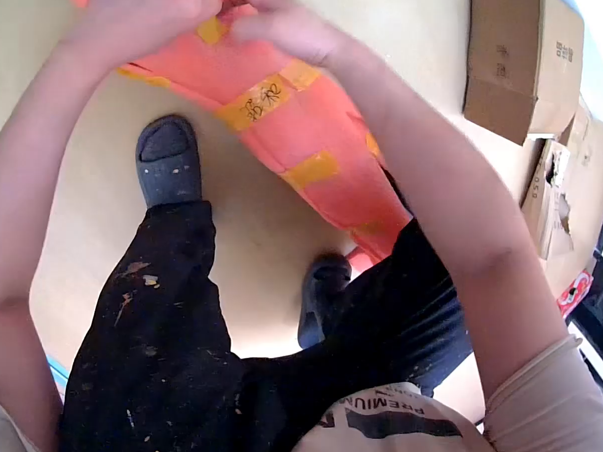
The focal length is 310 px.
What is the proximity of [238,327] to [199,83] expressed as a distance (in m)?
0.59

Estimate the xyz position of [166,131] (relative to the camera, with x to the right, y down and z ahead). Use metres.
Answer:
(-0.209, -0.145, 0.429)

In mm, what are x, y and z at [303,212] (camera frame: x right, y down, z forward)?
(4, -28, 657)

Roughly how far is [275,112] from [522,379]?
393mm

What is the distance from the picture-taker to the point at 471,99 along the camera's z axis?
508 millimetres

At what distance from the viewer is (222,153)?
1.782 ft

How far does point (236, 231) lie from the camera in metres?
0.62

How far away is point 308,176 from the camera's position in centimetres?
45.0

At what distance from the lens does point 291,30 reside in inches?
8.45

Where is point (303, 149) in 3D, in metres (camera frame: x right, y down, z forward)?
(0.004, -0.106, 0.420)

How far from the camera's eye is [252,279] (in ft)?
2.27

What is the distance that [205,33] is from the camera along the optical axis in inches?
11.24

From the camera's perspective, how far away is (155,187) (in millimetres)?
448

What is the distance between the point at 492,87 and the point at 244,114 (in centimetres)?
45.8

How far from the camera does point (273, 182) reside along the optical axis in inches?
23.87

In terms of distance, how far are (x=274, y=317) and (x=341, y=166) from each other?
47.1cm
